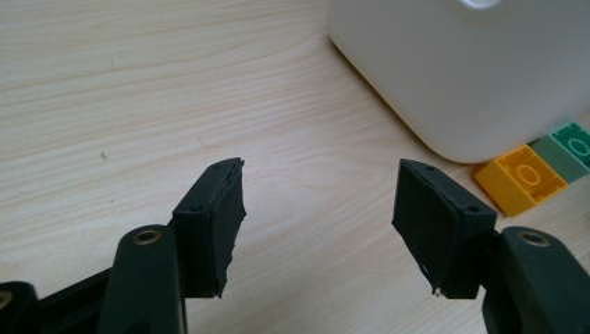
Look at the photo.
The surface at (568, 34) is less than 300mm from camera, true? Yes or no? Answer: Yes.
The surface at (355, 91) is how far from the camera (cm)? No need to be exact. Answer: 22
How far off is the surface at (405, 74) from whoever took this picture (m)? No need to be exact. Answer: 0.18
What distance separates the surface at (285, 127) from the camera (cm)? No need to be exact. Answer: 19
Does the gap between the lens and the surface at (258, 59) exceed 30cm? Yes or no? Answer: No.
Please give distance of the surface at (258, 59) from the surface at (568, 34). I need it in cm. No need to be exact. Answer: 17
